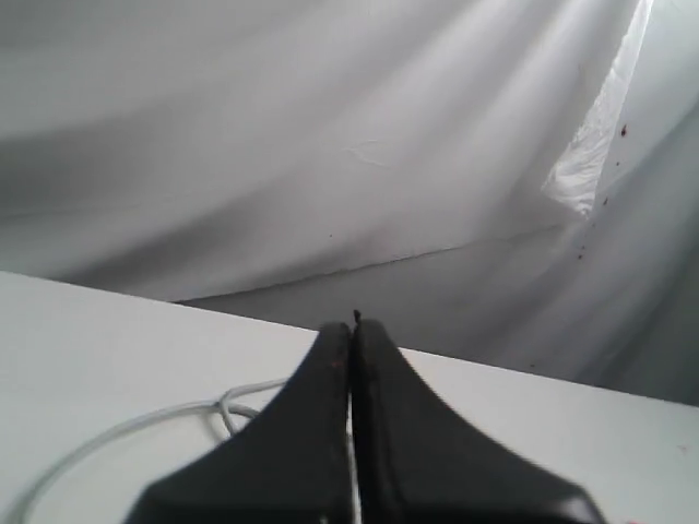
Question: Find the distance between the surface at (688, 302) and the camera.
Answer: ~98.0 cm.

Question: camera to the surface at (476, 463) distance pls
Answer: ~6.3 cm.

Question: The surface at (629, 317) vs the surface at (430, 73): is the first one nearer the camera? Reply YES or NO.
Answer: NO.

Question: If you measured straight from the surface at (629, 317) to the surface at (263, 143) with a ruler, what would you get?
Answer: ~75.6 cm.

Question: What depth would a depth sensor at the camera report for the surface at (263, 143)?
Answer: ~78.3 cm.

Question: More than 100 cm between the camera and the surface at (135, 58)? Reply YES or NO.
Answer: NO.

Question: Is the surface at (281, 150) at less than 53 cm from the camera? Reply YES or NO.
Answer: NO.

